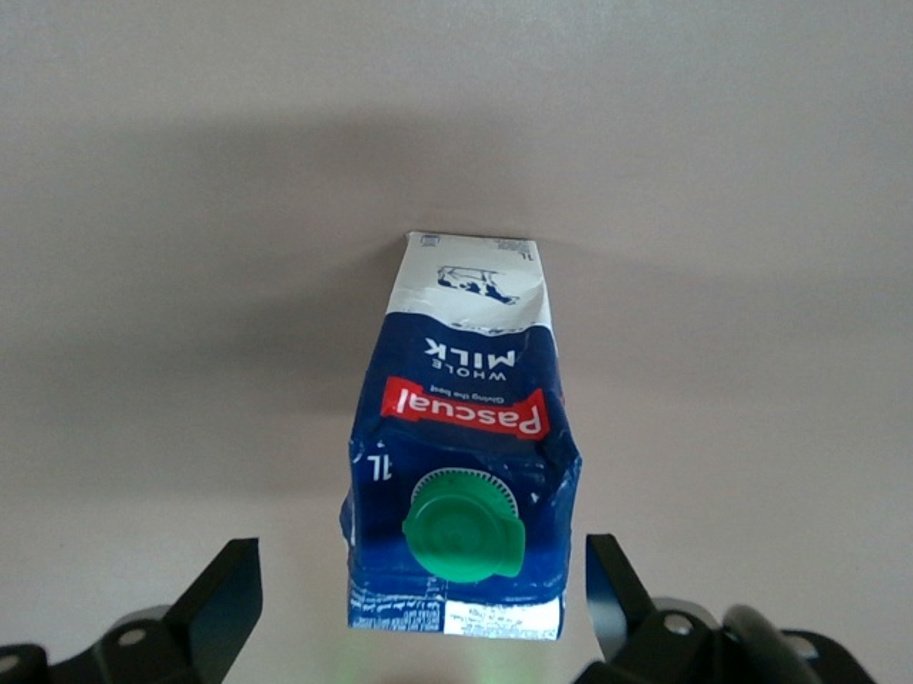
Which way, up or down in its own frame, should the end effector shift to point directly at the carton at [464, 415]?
Up

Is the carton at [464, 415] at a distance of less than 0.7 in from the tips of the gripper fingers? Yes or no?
No

